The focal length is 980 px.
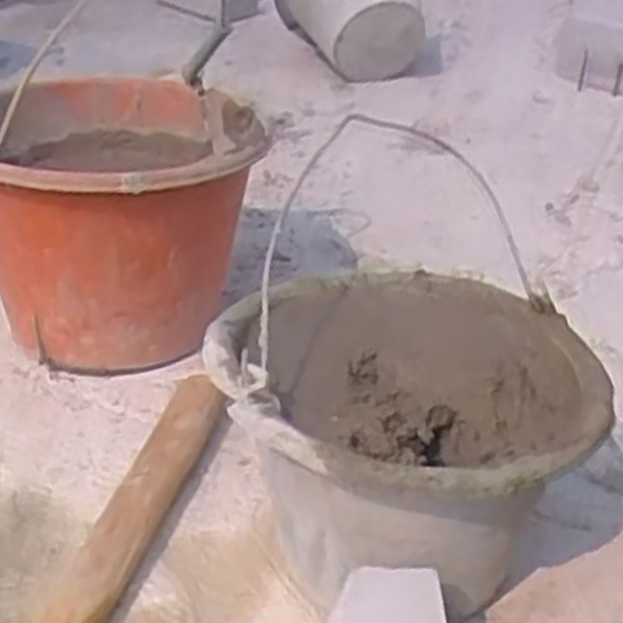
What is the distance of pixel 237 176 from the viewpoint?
2.666 feet

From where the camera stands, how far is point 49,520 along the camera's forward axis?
71.9cm

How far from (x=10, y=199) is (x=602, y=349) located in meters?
0.565

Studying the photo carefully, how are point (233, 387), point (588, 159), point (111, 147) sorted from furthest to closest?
point (588, 159), point (111, 147), point (233, 387)

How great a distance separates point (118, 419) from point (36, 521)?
0.448 feet

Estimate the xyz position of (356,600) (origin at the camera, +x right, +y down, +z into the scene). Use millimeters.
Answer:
(24, 153, 520)

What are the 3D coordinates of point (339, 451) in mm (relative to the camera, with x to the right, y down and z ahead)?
(15, 74, 519)

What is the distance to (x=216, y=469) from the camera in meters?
0.762

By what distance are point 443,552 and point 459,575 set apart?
25 millimetres

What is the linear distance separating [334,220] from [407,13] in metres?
0.551

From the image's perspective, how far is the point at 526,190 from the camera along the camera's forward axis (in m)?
1.257

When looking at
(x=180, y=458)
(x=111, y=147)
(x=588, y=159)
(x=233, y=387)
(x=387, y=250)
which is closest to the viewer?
(x=233, y=387)

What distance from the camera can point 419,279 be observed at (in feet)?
2.371

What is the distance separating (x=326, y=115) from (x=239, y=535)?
90.3 cm

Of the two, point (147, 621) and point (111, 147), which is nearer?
point (147, 621)

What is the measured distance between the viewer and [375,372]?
0.640m

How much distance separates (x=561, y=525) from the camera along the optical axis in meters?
0.727

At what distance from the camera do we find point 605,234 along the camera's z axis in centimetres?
117.4

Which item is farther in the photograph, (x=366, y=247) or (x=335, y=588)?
(x=366, y=247)

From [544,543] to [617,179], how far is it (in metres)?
0.752

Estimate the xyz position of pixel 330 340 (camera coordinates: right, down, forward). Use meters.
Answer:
(0.013, 0.020, 0.660)

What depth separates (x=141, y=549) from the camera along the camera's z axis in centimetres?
67.0

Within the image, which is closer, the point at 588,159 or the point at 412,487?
the point at 412,487
